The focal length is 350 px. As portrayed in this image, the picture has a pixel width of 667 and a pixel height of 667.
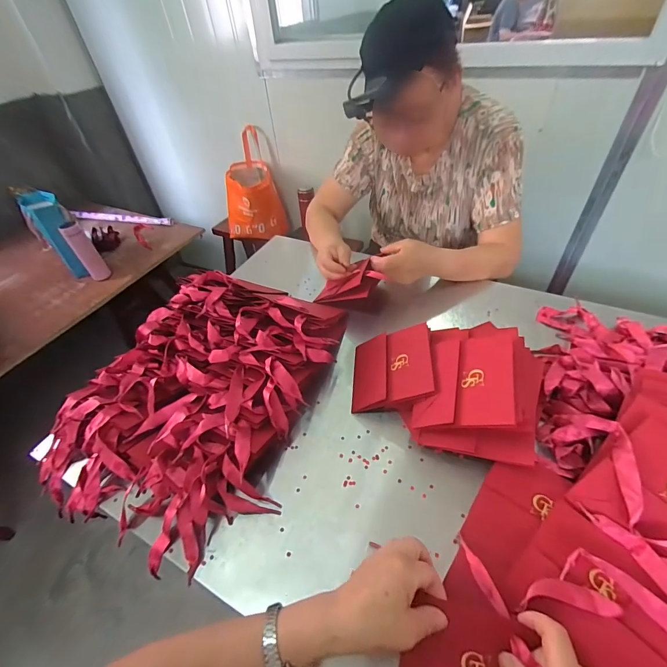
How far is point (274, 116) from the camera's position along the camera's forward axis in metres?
1.356

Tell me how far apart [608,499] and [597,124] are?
39.68 inches

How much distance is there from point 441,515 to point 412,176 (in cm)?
77.7

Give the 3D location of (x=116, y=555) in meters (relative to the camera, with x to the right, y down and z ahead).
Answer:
(-0.750, 0.768, 1.200)

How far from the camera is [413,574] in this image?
33.9 centimetres

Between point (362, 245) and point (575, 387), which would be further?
point (362, 245)

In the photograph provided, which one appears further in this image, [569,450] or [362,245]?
[362,245]

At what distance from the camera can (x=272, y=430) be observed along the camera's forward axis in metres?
0.506

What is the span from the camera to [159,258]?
143.7cm

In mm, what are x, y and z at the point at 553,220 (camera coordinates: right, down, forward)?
(711, -366, 1123)

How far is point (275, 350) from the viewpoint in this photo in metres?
0.559

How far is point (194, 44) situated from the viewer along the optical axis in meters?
1.334

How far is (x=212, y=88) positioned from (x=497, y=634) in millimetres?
1799

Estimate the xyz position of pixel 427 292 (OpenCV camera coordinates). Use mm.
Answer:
(206, -91, 763)

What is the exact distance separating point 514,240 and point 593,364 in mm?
366

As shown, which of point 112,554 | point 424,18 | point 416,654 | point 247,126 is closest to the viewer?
point 416,654

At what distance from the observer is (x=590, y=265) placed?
1369 millimetres

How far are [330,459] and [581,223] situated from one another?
1119 mm

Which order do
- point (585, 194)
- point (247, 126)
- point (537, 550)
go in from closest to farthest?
point (537, 550)
point (585, 194)
point (247, 126)

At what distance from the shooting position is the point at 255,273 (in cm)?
89.4

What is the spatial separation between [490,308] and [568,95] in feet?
2.307

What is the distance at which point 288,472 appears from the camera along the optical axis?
50.0 cm

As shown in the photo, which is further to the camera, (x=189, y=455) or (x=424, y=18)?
(x=424, y=18)
